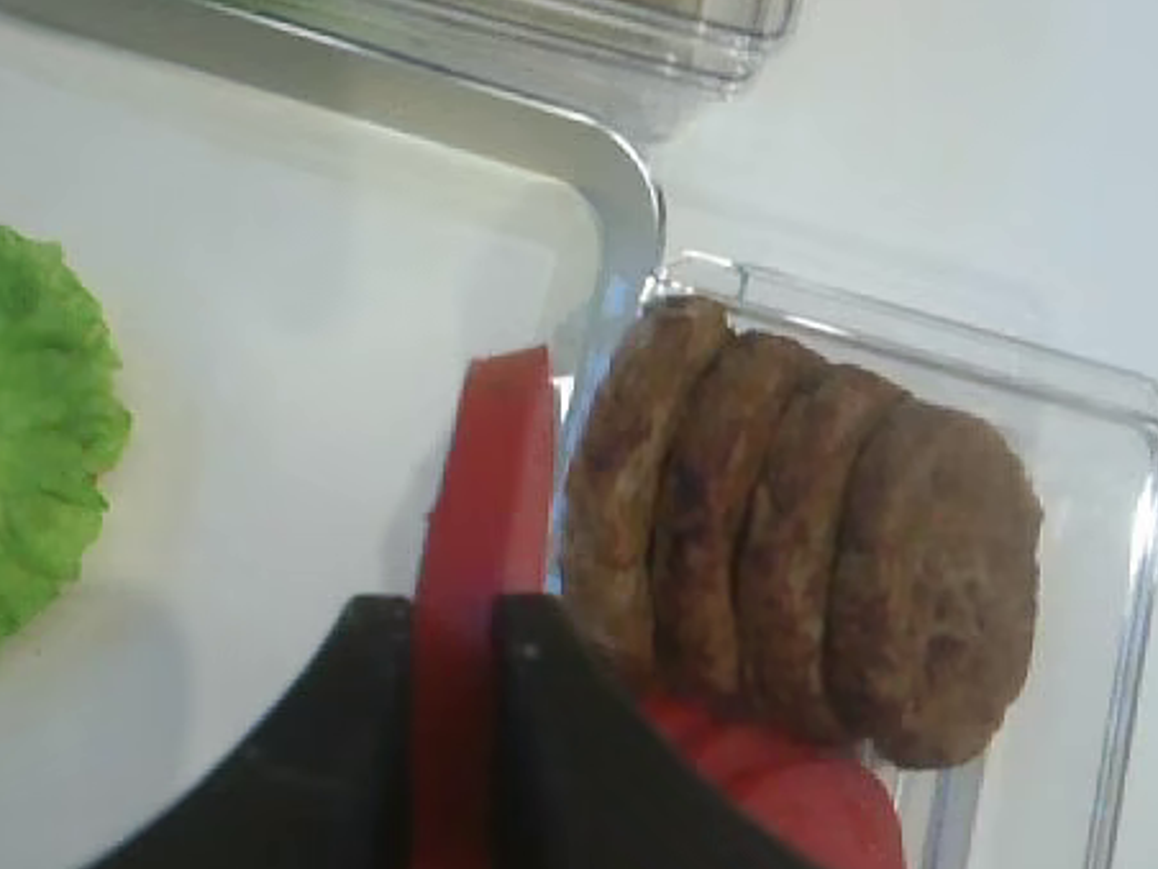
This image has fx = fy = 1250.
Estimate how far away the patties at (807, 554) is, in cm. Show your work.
True span ≈ 8.5 cm
Endpoints: (785, 724), (833, 366)
Apparent span = √((833 − 785)² + (724 − 366)²) = 361 px
Distance = focal length × true span / apparent span = 1250 × 8.5 / 361 = 29.4 cm
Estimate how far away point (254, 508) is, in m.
0.329
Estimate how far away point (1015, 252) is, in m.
0.368
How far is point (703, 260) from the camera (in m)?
0.353
